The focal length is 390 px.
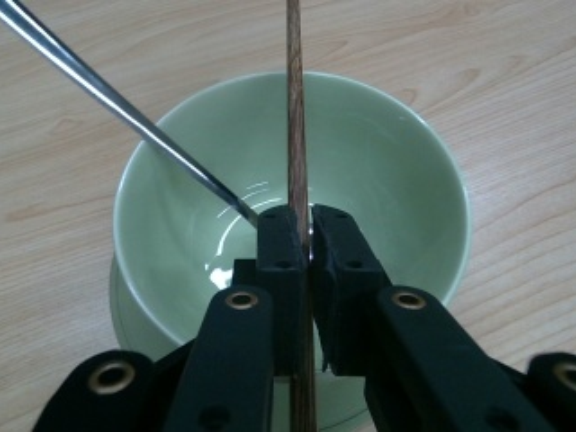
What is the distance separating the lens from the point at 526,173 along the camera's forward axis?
229mm

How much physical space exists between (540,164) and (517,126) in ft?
0.096

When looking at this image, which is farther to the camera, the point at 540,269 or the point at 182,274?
the point at 540,269

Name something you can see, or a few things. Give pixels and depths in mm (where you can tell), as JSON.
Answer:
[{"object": "chopstick", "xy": [296, 135]}, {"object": "bowl", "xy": [386, 162], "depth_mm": 170}, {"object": "spoon", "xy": [114, 99], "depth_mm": 138}]

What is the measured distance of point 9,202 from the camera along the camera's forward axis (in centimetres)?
21.0

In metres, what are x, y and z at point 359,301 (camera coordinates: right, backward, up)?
(0.014, -0.081, -0.018)

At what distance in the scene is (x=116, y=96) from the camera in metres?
0.139

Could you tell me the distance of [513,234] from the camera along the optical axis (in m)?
0.208

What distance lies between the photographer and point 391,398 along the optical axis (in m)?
0.069

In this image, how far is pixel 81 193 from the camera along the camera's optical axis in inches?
8.42

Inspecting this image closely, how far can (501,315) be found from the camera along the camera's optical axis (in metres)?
0.187

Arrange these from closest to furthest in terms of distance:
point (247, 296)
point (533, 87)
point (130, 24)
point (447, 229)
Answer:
point (247, 296), point (447, 229), point (533, 87), point (130, 24)

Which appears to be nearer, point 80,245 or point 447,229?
point 447,229

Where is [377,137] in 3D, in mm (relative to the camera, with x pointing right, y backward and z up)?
(37, -167, 33)

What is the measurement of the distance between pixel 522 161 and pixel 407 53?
10.9cm

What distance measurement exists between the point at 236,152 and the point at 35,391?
138 millimetres

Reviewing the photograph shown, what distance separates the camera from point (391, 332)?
6.7 centimetres

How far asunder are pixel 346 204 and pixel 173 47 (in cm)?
18.3
